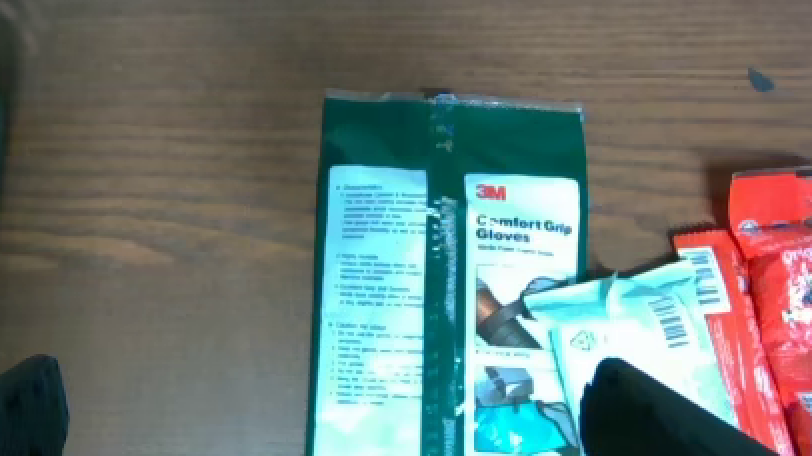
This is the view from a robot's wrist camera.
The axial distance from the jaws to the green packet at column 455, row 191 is 0.223 m.
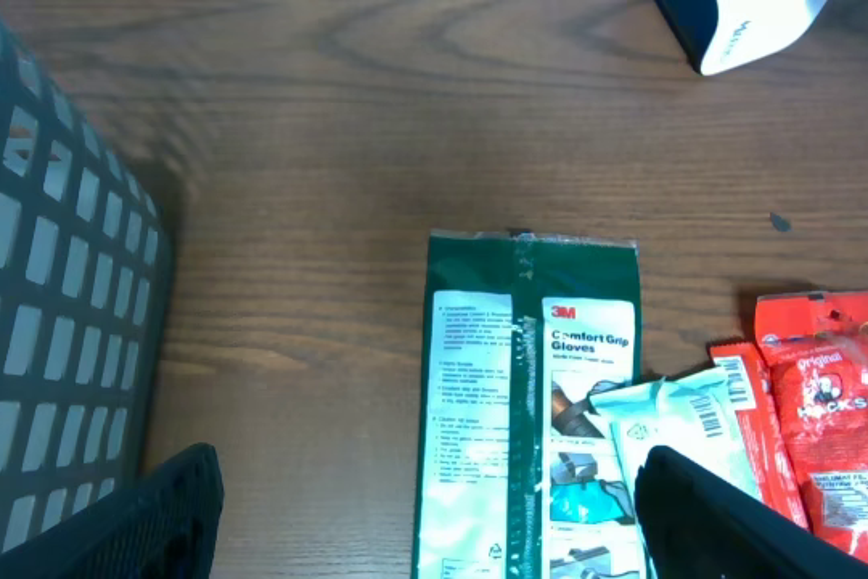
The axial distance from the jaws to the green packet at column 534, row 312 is 0.222 m.
